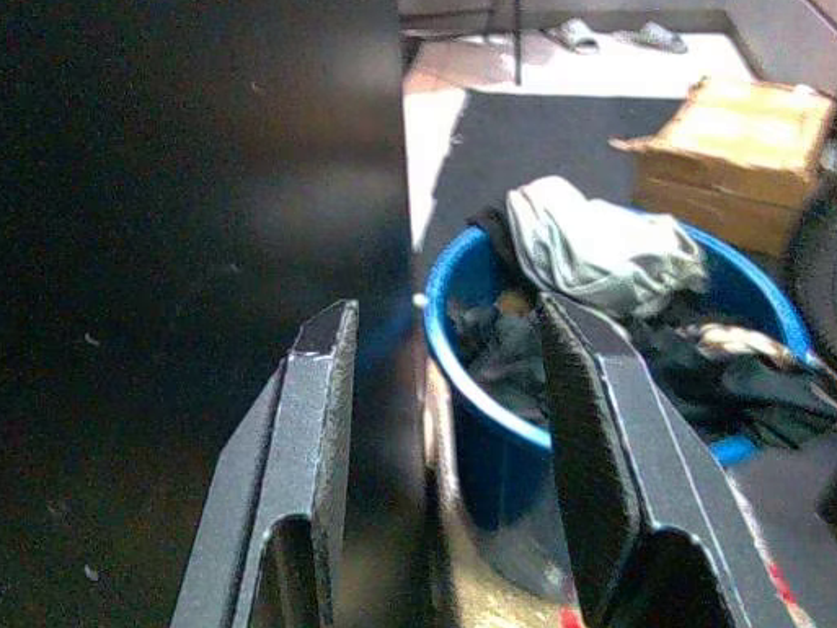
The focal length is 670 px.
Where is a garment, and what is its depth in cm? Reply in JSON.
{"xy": [596, 247], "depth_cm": 59.7}
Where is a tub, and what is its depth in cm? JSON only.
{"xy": [483, 400], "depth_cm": 49.2}
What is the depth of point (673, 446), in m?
0.073
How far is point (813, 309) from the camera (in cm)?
67.5
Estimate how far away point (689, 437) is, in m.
0.074
